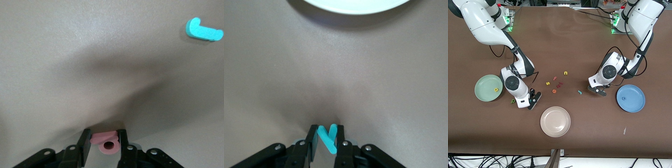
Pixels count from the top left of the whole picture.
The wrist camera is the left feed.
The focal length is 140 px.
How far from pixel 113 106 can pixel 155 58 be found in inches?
2.59

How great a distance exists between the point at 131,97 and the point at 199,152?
0.111 meters

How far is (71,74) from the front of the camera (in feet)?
0.448

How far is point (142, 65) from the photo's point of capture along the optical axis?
13.5 cm

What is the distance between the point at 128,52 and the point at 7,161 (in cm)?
19.0

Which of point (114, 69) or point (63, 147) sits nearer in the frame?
point (114, 69)

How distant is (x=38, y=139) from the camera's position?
156 millimetres

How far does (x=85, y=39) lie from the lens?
0.420 ft

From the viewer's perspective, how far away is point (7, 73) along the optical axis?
136mm

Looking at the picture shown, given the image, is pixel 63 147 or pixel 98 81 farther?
pixel 63 147

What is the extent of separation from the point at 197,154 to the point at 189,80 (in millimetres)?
95

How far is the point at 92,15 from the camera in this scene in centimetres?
12.3

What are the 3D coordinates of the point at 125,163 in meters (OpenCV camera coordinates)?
(0.008, 0.052, 0.090)

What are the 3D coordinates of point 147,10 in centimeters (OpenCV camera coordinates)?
(3.1, -6.8, 12.2)

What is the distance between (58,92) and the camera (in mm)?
141

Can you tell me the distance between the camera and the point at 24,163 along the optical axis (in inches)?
3.82

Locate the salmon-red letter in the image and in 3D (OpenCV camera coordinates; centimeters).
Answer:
(106, 143), at (-0.7, 6.6, 15.3)
